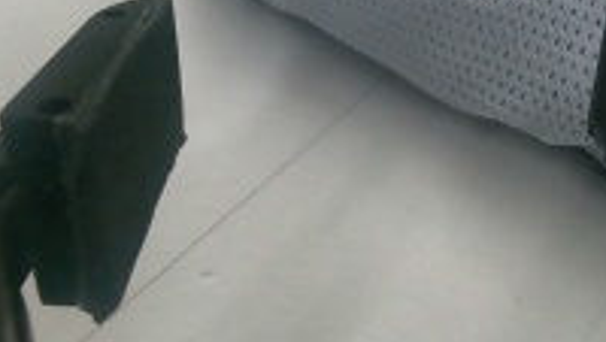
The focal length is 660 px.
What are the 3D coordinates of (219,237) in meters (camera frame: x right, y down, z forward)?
(-0.022, 0.017, 0.177)

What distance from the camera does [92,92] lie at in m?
0.082

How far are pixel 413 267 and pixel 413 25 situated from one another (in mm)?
68

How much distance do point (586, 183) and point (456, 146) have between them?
4.3 cm

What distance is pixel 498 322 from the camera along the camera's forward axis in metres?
0.179

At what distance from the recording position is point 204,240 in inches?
6.95

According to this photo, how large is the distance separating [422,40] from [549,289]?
7.9 cm

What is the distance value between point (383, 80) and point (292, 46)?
31mm

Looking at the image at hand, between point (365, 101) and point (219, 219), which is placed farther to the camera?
point (365, 101)

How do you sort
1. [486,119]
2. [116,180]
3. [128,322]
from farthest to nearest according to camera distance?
[486,119]
[128,322]
[116,180]

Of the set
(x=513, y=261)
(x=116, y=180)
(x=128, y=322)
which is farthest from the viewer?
(x=513, y=261)

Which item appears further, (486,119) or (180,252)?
(486,119)

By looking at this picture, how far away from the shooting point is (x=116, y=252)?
0.089 metres

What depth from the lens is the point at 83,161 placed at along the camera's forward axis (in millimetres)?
78

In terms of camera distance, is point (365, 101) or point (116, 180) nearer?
point (116, 180)

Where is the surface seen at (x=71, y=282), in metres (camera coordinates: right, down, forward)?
(-0.028, 0.014, 0.084)

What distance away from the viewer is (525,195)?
0.647 ft

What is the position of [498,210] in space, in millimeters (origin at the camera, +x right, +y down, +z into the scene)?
(58, 12, 194)

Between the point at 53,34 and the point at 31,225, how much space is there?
0.131 metres

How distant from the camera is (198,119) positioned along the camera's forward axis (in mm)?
191

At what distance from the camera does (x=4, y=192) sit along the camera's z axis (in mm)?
78

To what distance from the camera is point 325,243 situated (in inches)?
7.12
